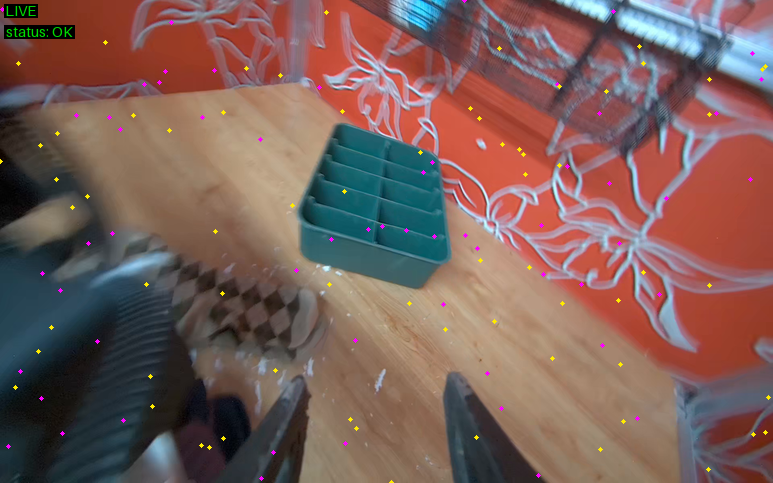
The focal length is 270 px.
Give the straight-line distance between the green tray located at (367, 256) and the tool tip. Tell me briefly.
31.0 cm, roughly.

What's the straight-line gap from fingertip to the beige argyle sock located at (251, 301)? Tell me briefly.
Approximately 31.3 cm.

